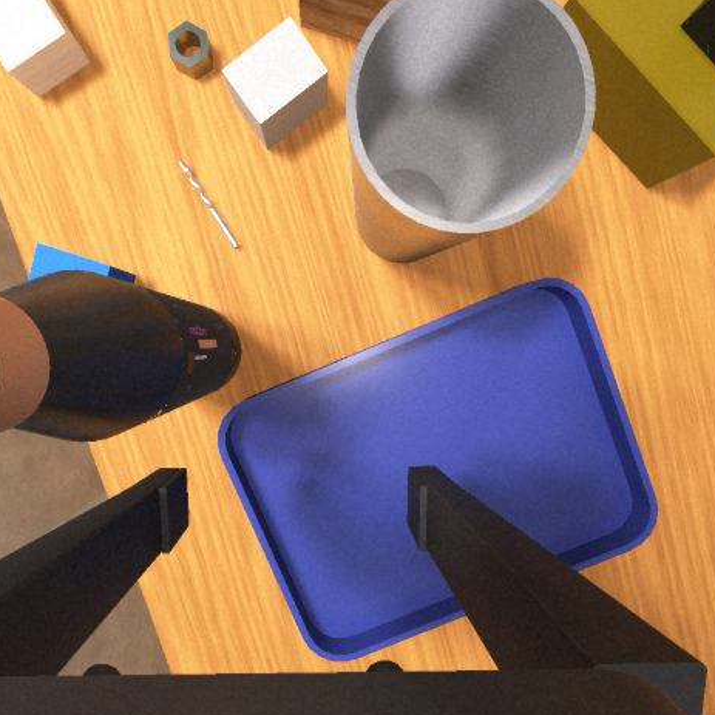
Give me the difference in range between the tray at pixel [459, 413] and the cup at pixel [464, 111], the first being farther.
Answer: 5.5 centimetres
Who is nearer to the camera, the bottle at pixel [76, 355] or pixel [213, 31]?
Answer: The bottle at pixel [76, 355]
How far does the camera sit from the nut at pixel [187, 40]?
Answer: 20.0 centimetres
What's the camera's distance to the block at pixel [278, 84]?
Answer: 18.5 centimetres
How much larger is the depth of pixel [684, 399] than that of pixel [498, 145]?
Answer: 7.3 centimetres
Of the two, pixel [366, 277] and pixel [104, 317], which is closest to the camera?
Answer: Pixel [104, 317]
